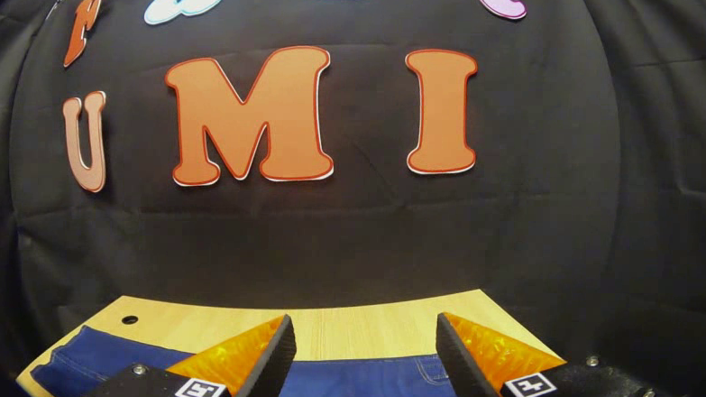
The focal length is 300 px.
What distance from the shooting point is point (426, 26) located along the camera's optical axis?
18.52 inches

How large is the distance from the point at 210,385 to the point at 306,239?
0.469 m

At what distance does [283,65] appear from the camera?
1.460ft

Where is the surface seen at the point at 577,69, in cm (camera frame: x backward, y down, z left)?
(-45.2, -34.0, -52.6)

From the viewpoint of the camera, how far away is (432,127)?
500mm

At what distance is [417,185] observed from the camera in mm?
527

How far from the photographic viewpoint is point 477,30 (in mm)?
480

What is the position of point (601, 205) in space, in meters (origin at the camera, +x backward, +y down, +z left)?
(-0.477, 0.022, -0.571)

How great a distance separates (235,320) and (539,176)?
2.483ft

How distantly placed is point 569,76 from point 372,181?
0.549 m

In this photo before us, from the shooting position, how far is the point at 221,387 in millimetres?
67

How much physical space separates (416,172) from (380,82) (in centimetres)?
19.7

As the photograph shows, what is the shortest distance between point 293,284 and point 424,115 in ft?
1.494

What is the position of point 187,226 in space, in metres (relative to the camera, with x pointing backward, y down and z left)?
(-0.504, 0.066, 0.328)

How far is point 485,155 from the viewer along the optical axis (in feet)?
1.743

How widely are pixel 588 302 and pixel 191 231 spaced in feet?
3.142

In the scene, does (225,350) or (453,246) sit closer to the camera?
(225,350)

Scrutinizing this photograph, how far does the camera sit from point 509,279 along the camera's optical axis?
1.984ft

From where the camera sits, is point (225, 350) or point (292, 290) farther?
point (292, 290)

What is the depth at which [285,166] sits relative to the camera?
483mm
